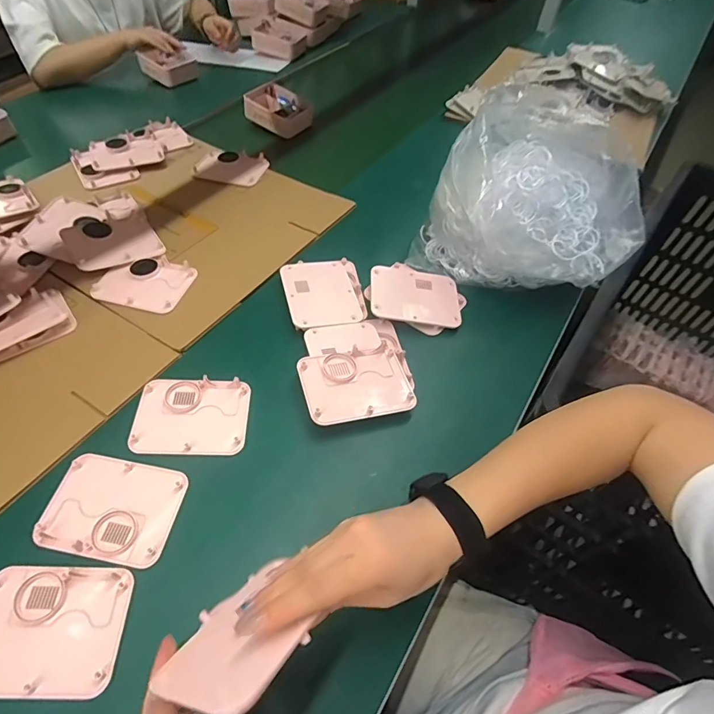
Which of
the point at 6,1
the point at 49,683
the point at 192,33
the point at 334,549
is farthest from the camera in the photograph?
the point at 192,33

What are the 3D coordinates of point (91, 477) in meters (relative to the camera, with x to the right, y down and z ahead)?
(-0.278, 0.126, 0.415)

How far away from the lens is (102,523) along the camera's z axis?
38.9 cm

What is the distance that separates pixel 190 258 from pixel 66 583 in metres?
0.457

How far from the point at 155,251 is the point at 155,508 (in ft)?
1.309

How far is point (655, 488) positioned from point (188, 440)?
16.74 inches

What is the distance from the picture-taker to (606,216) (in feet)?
2.045

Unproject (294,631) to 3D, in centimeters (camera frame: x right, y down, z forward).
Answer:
(-3.9, 16.6, 24.3)

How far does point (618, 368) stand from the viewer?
0.919 metres

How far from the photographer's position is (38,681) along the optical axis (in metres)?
0.309

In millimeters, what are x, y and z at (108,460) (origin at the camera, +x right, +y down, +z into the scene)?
(-265, 111, 427)

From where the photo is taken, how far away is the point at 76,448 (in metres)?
0.439

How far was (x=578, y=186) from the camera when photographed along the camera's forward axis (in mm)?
639

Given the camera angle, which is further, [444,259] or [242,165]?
[242,165]

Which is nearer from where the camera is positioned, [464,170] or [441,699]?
[441,699]

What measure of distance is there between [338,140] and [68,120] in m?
0.771

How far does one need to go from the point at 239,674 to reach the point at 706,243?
3.269ft

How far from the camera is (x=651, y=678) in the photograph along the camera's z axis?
15.42 inches

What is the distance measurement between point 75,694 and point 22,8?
1.367 meters

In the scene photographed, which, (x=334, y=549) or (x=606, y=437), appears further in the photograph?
(x=606, y=437)

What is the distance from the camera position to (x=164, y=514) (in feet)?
1.327

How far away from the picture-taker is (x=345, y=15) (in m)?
1.322

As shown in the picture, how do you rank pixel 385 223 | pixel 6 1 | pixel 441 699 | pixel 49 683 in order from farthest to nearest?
pixel 6 1
pixel 385 223
pixel 441 699
pixel 49 683
